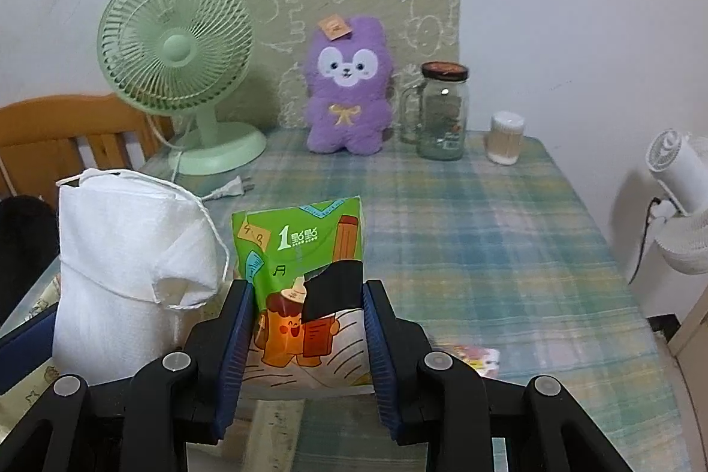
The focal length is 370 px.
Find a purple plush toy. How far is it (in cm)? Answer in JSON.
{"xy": [349, 92], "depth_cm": 53.3}
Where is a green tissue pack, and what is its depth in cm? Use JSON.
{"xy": [304, 295], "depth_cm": 11.8}
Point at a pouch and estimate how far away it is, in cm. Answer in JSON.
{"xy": [130, 265], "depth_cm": 10.0}
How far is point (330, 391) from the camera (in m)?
0.102
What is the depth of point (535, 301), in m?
0.302
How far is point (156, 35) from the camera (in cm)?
41.5
